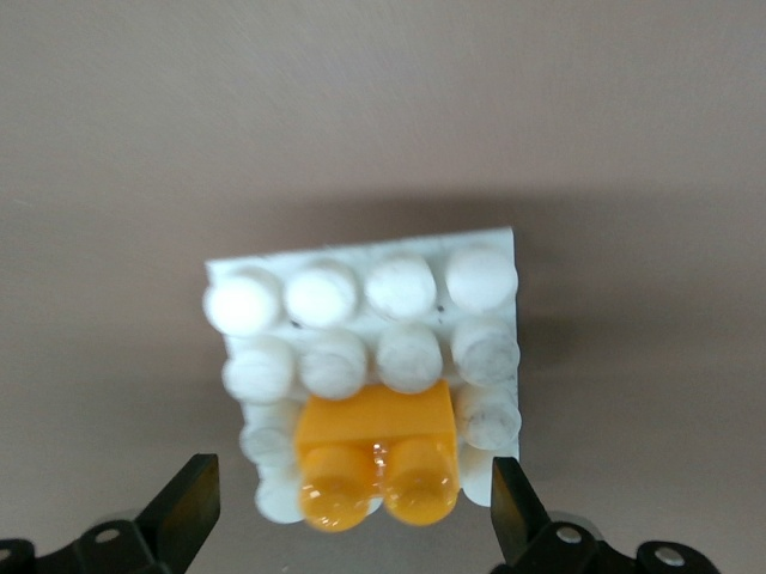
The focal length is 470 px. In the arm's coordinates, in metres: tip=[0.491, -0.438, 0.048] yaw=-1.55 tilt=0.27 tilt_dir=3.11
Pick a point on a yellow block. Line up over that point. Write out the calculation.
Yellow block: at (378, 460)
Spot straight below the gripper: (357, 466)
Gap right in the picture ≈ 0.007 m
Gap up in the picture ≈ -0.004 m
Picture right, in the arm's axes = (cos(yaw), sin(yaw)) = (cos(-1.55), sin(-1.55)) = (0.021, -1.000)
Picture up, in the arm's axes = (-sin(yaw), cos(yaw)) = (1.000, 0.021)
Move = gap right × picture right + gap up × picture up = 0.007 × (0.021, -1.000) + (-0.004) × (1.000, 0.021) = (-0.004, -0.007) m
New position = tip + move = (0.491, -0.438) + (-0.004, -0.007) = (0.487, -0.445) m
Length of the move = √((-0.004)² + (-0.007)²) = 0.008 m
Lined up before moving (within 0.02 m)? 0.008 < 0.02, so yes
